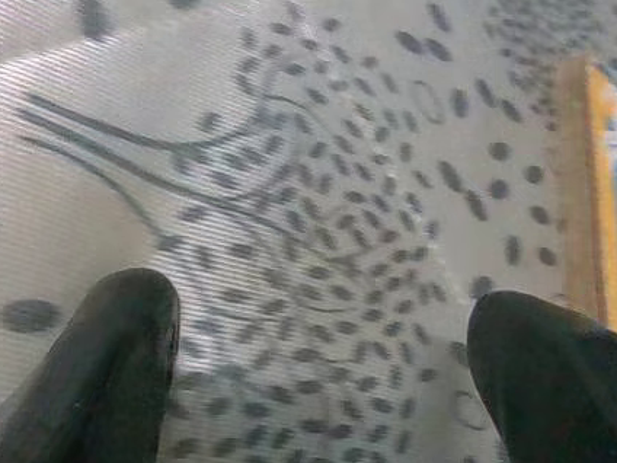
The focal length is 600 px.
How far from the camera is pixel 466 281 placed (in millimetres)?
134

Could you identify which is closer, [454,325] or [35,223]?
[35,223]

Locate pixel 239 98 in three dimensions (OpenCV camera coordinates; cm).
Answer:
(-1.3, -2.5, 11.5)

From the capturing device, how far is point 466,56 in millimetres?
153

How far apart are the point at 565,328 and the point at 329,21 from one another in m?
0.085

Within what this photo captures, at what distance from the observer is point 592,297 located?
15.2 cm

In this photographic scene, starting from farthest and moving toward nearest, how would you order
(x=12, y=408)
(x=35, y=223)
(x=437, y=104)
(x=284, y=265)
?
1. (x=437, y=104)
2. (x=284, y=265)
3. (x=35, y=223)
4. (x=12, y=408)

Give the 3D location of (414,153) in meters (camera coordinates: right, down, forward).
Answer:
(0.024, -0.017, 0.135)

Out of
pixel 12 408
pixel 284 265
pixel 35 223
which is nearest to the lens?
pixel 12 408

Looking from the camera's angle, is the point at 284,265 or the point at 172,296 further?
the point at 284,265

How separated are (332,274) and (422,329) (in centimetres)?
2.4

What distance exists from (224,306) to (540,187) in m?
0.092

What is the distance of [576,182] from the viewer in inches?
6.36

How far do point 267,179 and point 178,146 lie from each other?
0.060ft

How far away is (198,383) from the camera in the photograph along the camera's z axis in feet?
0.319

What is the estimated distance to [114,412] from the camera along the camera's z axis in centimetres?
6.7

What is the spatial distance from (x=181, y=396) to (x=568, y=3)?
0.165m

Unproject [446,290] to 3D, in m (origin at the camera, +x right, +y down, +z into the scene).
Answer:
(0.030, 0.013, 0.131)

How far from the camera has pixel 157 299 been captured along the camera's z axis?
0.085m

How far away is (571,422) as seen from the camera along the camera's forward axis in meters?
0.070

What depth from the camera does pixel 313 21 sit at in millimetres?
130

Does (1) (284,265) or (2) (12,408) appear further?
(1) (284,265)

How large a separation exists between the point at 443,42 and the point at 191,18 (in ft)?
0.217
